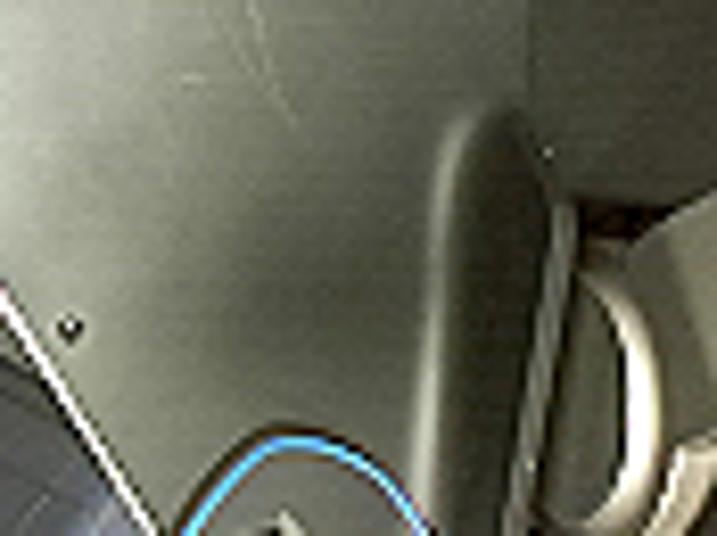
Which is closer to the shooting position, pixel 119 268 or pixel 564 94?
pixel 119 268

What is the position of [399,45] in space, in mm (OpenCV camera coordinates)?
(17, -91, 303)

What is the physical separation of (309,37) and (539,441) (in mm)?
185

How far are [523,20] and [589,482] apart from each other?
0.630ft

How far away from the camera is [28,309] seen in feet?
0.879

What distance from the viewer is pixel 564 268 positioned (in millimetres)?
279

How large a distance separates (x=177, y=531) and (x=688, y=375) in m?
0.198

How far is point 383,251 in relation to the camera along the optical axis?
1.002 feet

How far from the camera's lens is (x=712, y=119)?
0.386 meters

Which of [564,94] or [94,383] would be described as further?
[564,94]

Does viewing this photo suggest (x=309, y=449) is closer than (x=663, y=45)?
Yes

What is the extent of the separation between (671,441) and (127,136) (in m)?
0.221

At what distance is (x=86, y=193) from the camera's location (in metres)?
0.272

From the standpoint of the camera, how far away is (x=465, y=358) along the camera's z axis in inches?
11.99

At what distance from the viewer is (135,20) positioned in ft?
0.897

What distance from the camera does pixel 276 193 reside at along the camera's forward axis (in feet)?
0.962

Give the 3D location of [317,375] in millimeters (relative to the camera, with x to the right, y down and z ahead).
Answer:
(-17, 44, 302)
